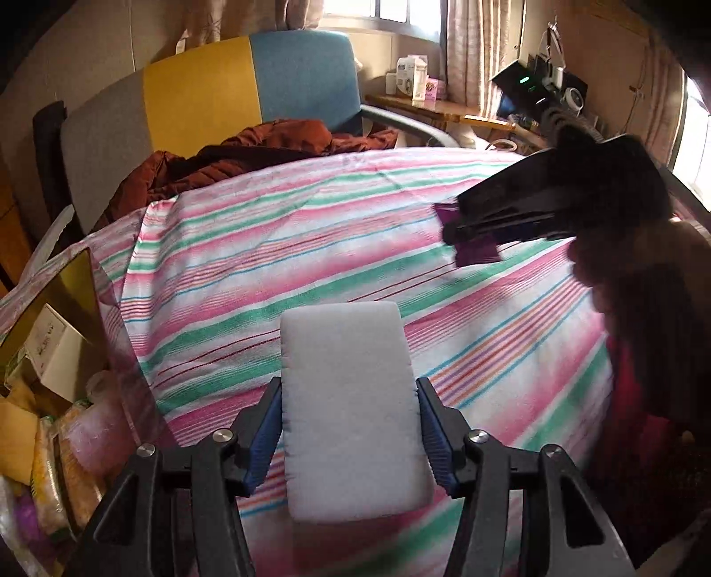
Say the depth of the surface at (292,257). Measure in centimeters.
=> About 23.9 cm.
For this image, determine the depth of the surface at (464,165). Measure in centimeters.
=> 42.6 cm, roughly.
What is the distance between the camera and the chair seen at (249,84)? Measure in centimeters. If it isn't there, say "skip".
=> Somewhere near 61.7 cm.
